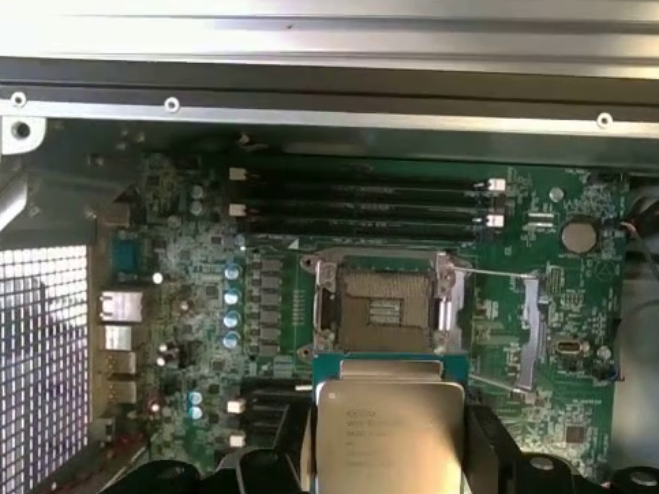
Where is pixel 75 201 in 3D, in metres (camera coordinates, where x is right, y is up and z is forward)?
(-0.113, 0.020, 0.243)

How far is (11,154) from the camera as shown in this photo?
18.3cm

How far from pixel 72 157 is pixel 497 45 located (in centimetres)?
25.3

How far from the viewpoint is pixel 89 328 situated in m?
0.298

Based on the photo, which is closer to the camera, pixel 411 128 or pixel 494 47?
pixel 411 128

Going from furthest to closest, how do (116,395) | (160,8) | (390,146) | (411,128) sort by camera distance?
(160,8) → (116,395) → (390,146) → (411,128)

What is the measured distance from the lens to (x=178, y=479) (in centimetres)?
9.8

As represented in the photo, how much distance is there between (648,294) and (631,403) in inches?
2.73

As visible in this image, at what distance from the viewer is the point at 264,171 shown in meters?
0.322

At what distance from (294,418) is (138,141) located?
199 millimetres

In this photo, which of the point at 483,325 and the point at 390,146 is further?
the point at 483,325

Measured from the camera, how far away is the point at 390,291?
1.067 ft

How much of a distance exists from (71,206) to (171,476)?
0.176 meters

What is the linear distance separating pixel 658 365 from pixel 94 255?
345 millimetres

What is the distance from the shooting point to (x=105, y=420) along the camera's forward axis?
31.1cm

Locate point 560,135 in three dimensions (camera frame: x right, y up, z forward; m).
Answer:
(0.077, 0.037, 0.178)

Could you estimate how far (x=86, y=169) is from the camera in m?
0.239

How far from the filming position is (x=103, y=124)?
0.198 meters

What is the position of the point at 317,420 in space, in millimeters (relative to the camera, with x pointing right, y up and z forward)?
(-3, -46, 141)

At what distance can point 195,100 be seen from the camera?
0.177m

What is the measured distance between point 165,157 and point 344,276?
0.131 meters

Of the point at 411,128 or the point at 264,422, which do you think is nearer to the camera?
the point at 411,128

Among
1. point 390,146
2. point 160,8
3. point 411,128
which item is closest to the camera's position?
point 411,128
